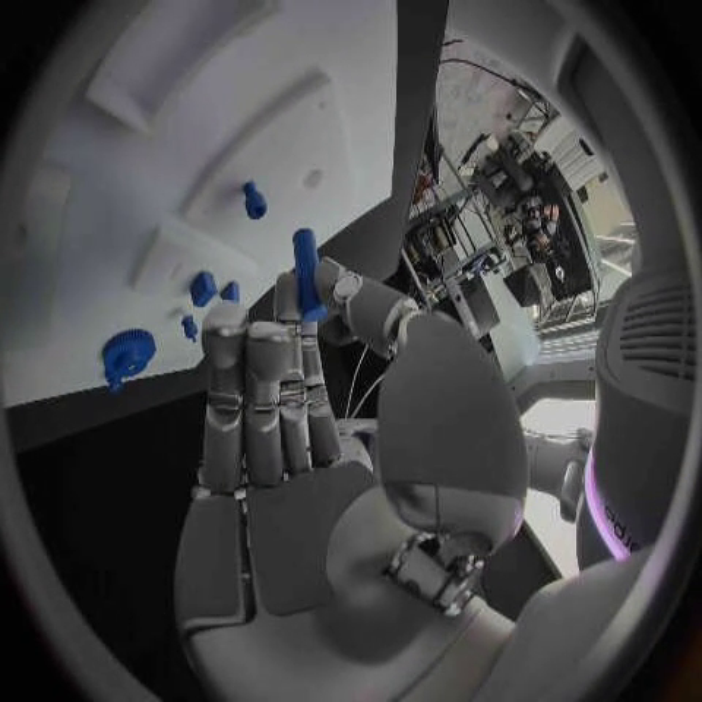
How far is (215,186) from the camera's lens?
3.51 inches

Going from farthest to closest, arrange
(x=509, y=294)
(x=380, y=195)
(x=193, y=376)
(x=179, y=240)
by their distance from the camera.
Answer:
(x=509, y=294) > (x=193, y=376) > (x=380, y=195) > (x=179, y=240)

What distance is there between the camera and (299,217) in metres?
0.164

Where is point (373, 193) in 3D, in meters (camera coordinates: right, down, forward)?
(0.032, -0.144, 0.197)

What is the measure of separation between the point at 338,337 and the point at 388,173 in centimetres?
125.7

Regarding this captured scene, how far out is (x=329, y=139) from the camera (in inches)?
4.22

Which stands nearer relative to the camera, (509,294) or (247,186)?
(247,186)

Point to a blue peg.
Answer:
(309, 274)

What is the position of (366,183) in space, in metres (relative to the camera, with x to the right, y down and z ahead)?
(0.021, -0.138, 0.174)

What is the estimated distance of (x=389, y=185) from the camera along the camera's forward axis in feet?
0.636

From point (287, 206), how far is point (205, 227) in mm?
67

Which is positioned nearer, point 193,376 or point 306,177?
point 306,177

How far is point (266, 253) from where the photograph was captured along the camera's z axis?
0.601 feet

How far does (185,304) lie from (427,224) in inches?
49.72

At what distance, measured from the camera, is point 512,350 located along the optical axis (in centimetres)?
270.3

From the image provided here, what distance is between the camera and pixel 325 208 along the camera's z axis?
175 millimetres

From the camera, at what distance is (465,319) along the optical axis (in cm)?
113.0

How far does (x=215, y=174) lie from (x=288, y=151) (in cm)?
4.8
